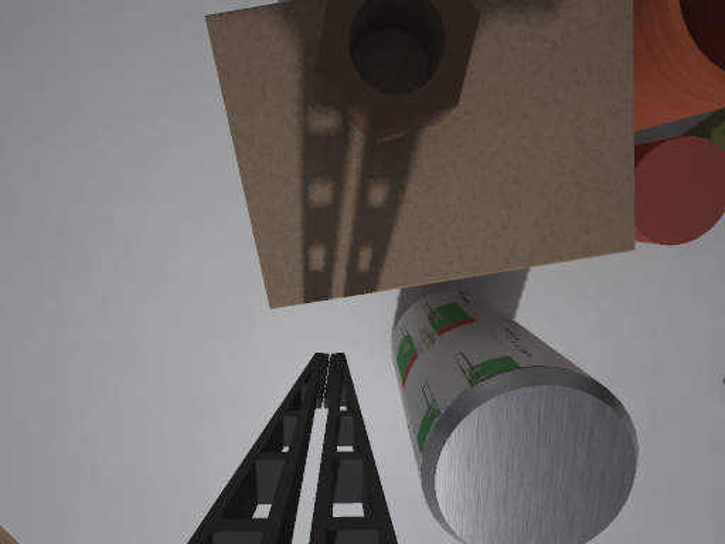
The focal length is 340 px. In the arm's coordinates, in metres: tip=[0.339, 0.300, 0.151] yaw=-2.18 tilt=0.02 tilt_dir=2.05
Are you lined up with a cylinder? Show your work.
Cylinder: pixel (677, 189)
Where the gripper would land: (338, 307)
Gap right in the picture ≈ 0.164 m
Gap up in the picture ≈ 0.072 m
Picture right, in the arm's axes = (cos(yaw), sin(yaw)) = (cos(-2.18), sin(-2.18)) = (-0.572, -0.820)
Picture up, in the arm's axes = (-sin(yaw), cos(yaw)) = (0.820, -0.572)
Move = gap right × picture right + gap up × picture up = 0.164 × (-0.572, -0.820) + 0.072 × (0.820, -0.572) = (-0.035, -0.176) m
Goal = tip + move = (0.339, 0.300) + (-0.035, -0.176) = (0.304, 0.124) m
Length of the move = √((-0.035)² + (-0.176)²) = 0.179 m
Lined up (within 0.02 m)? 0.179 ≥ 0.02, so no
